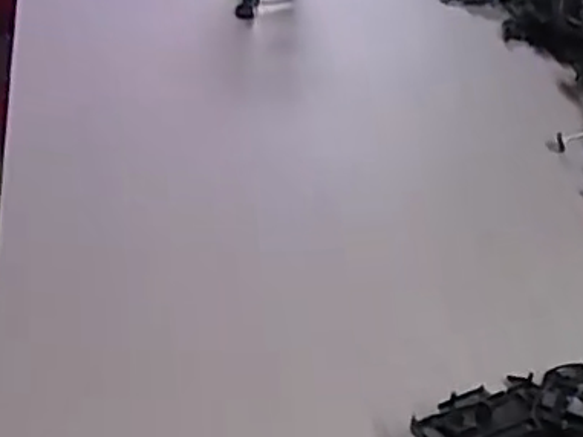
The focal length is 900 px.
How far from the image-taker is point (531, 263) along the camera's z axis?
1.600ft

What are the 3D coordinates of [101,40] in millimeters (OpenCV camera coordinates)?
(-132, -126, 668)

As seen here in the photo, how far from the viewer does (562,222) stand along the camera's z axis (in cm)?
46.3

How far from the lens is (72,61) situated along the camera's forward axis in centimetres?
66.5

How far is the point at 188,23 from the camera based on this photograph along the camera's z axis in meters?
0.619

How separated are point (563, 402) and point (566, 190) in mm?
155

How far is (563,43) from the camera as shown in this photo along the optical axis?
1.764 feet

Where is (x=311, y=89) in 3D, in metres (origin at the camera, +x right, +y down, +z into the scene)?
(0.014, -0.078, 0.553)

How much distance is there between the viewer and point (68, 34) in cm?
69.0

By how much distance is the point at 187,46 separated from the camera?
61.1cm

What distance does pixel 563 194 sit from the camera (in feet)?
1.517

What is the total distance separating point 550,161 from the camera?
0.477 m

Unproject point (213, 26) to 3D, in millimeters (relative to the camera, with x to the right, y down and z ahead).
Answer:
(-48, -125, 603)
